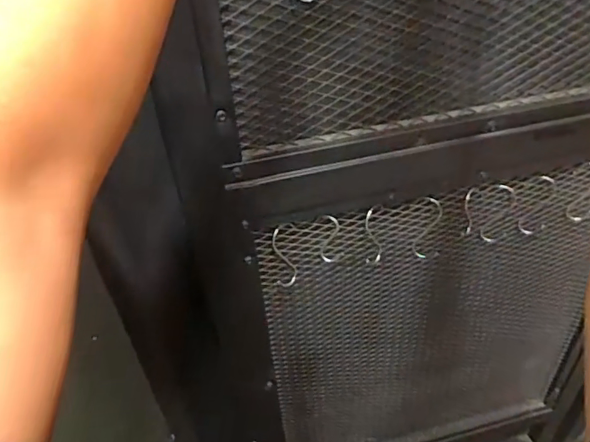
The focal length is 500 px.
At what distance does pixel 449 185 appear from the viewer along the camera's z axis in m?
0.791

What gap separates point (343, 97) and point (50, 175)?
484 millimetres

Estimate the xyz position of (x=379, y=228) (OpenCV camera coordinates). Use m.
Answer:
(0.137, 0.013, 0.808)

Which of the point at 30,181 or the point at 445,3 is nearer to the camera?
the point at 30,181

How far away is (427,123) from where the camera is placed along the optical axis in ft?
2.291

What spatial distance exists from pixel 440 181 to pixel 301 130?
0.256m

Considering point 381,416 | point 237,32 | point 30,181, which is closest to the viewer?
point 30,181

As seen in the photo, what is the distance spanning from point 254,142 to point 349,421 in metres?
0.827

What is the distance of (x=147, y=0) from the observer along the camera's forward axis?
22.8 cm

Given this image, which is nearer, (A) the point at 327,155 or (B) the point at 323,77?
(B) the point at 323,77

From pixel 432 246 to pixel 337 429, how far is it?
62.6 centimetres

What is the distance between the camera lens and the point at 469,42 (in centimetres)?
65.5

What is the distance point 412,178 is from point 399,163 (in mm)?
48

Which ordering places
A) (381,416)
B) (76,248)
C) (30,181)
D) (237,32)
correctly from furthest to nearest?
(381,416), (237,32), (76,248), (30,181)

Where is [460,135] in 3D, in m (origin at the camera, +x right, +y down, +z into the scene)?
(0.234, -0.121, 0.706)

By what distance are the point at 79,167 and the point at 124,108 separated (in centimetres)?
3.6

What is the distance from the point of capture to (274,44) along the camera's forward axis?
1.934 feet

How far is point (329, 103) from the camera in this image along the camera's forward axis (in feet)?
2.144

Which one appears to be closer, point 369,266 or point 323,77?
point 323,77

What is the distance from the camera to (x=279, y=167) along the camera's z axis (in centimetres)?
68.2

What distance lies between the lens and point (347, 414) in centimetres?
117.5

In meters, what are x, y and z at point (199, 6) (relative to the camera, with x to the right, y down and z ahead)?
(-0.100, -0.225, 0.521)

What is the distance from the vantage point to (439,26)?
63.5 cm
